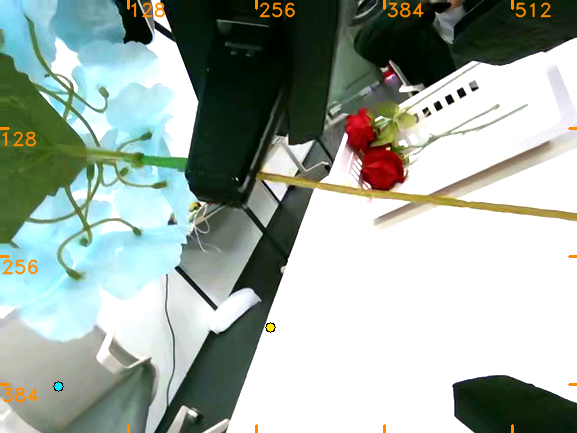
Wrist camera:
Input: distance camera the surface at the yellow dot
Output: roughly 0.602 m
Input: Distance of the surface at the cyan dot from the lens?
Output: roughly 1.390 m
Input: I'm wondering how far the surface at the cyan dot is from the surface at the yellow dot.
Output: roughly 1.281 m
